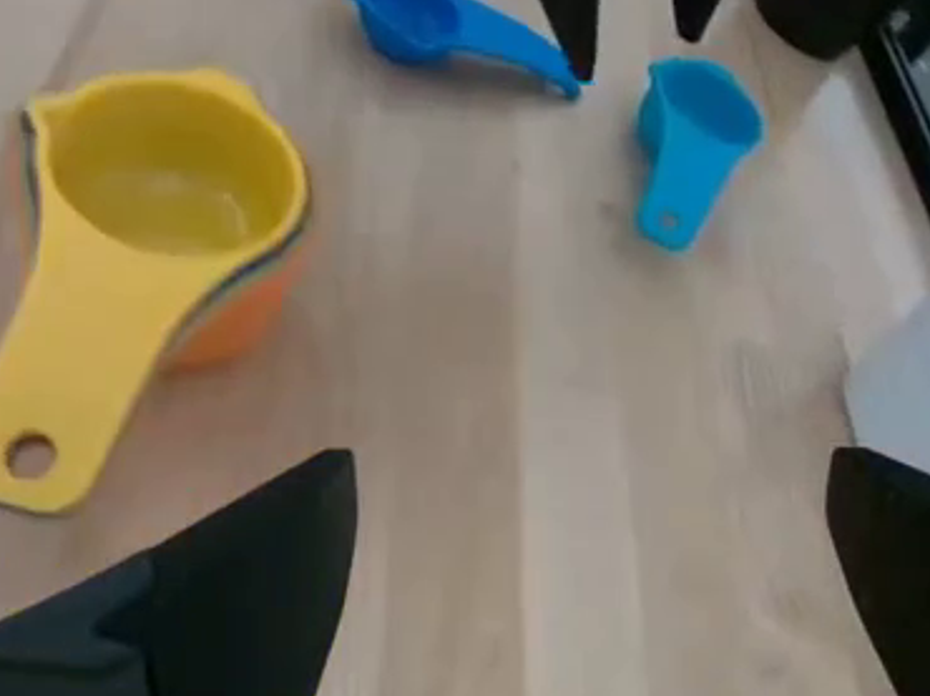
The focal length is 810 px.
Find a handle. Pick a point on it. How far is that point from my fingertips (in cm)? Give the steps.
Where the fingertips would meet: pixel (590, 480), depth ~ 10.9 cm
Handle: pixel (109, 297), depth ~ 20.1 cm
Forward = object depth - fingertip depth = 20.1 - 10.9 = 9.2 cm
Right of the fingertips ~ -11.1 cm
Down from the fingertips ~ -2.9 cm
Straight-line distance = sqrt(forward**2 + right**2 + down**2) = sqrt(9.2**2 + (-11.1)**2 + (-2.9)**2) = 14.7 cm
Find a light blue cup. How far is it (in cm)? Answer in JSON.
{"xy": [700, 124], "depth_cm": 41.7}
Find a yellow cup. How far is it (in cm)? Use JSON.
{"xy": [164, 162], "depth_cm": 25.5}
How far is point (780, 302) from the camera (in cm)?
41.7
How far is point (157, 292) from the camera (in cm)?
20.6
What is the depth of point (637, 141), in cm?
43.8
